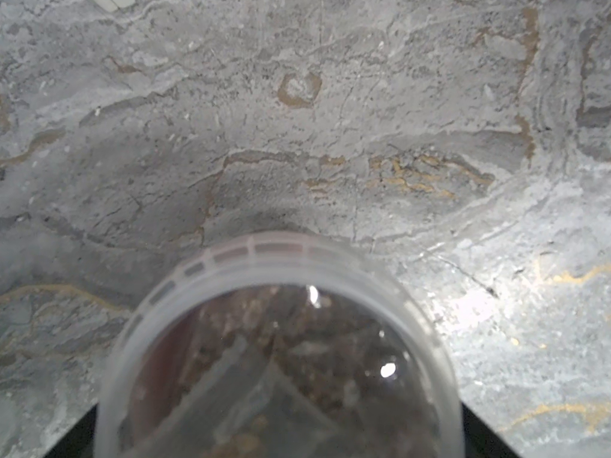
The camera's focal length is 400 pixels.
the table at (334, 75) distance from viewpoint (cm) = 13
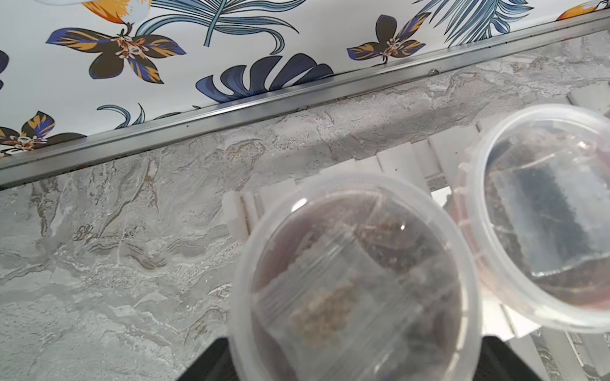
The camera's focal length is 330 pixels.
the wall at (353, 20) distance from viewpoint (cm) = 43
